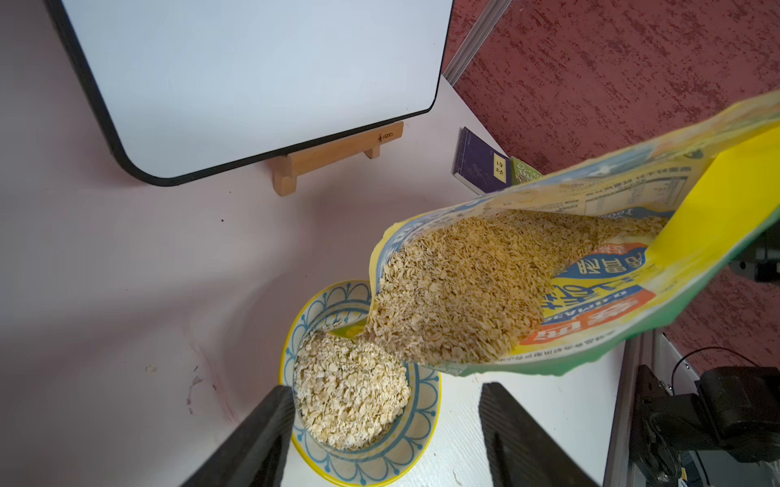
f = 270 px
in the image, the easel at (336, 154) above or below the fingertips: above
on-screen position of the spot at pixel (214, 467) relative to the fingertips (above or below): below
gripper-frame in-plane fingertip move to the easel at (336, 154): left: 5.2 centimeters, then up: 3.5 centimeters
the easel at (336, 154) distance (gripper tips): 23.9 centimeters
